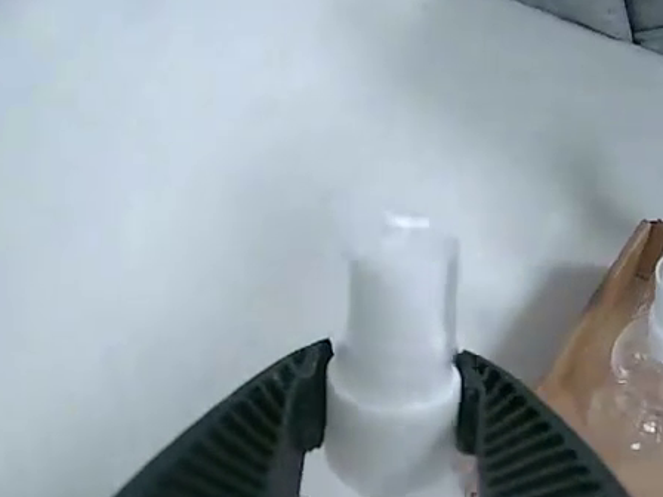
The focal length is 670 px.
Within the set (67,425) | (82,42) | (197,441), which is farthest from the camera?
(82,42)

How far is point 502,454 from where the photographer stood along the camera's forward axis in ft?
0.310

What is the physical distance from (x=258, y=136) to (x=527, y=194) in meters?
0.173

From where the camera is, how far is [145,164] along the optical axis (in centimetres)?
43.9

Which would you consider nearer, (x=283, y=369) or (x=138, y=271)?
(x=283, y=369)

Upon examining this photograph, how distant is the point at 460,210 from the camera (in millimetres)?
386

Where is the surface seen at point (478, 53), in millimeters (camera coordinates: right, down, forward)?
(97, -129, 437)

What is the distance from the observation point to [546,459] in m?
0.093

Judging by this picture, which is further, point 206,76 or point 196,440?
point 206,76

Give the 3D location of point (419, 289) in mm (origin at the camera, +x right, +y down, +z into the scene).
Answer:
(14, 7, 105)

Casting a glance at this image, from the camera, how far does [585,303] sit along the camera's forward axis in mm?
347

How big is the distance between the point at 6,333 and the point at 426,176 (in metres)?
0.259

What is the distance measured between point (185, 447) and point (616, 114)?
37.5cm

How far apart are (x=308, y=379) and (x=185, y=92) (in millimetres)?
381

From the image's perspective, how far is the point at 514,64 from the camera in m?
0.428

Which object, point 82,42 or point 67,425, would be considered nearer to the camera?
point 67,425

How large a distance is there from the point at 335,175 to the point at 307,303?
0.282ft

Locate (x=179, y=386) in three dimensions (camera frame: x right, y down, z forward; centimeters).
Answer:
(-8.0, 7.4, 36.3)

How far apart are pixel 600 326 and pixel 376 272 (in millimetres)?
266

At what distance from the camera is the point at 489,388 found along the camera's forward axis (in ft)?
0.371

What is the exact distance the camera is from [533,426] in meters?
0.100

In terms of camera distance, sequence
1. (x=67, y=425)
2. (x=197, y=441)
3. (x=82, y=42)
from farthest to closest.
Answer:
1. (x=82, y=42)
2. (x=67, y=425)
3. (x=197, y=441)

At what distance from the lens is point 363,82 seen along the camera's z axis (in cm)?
44.0
